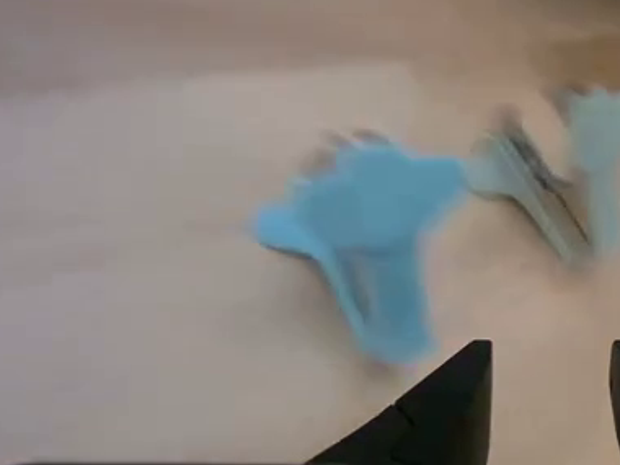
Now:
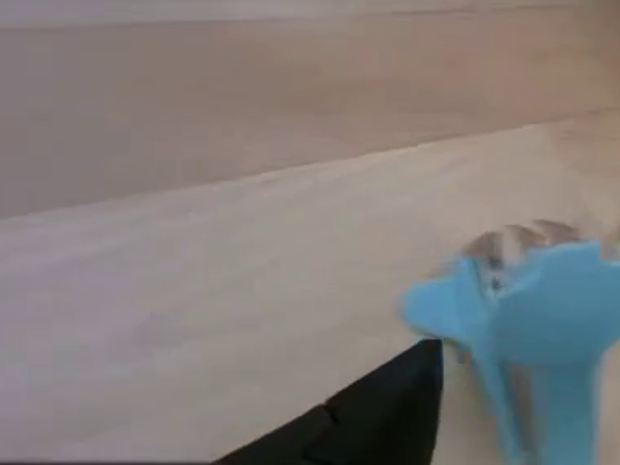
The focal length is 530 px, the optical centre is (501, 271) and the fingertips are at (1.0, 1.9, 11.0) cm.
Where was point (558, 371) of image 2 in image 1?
[384, 255]
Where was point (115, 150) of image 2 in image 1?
out of view
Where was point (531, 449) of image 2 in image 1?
[367, 321]
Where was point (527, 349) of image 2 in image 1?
[339, 233]
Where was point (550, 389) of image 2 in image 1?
[378, 270]
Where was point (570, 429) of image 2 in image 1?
[395, 300]
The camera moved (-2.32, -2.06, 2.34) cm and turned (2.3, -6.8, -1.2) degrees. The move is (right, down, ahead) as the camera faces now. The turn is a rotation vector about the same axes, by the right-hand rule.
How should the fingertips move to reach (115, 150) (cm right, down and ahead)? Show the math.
Match in image 1: out of view, so can't triangulate
Depth by eye ~ 11.5 cm
Right of the camera = (x - centre x) * depth / focal length = (115 - 501) * 11.5 / 530 = -8.4 cm
Down from the camera = (y - centre y) * depth / focal length = (150 - 271) * 11.5 / 530 = -2.6 cm
From the fingertips = (right, down, depth) - fingertips = (-8.4, -2.6, 11.5) - (1.0, 1.9, 11.0) = (-9.4, -4.5, 0.5) cm
Between the fingers? no
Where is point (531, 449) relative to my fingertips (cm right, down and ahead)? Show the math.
Match in image 1: (367, 321)
Lens distortion: small
Corrected for the turn = (367, 321) rotated by (-2.3, 6.8, 1.2) degrees = (431, 339)
Disparity in y = 339 - 449 = -110 px
Pixels from centre = 339 - 271 = 68 px
Depth = (focal length * move down - pixels from centre * move ahead) / disparity = (530 * (-2.06) - 68 * 2.34) / (-110) = (-1091.8 - 159.12) / (-110) = -1250.92 / (-110) = 11.4 cm
Right of the camera = (x - centre x) * depth / focal length = (531 - 501) * 11.4 / 530 = 0.6 cm
Down from the camera = (y - centre y) * depth / focal length = (449 - 271) * 11.4 / 530 = 3.8 cm
From the fingertips = (right, down, depth) - fingertips = (0.6, 3.8, 11.4) - (1.0, 1.9, 11.0) = (-0.4, 1.9, 0.4) cm
Between the fingers? no
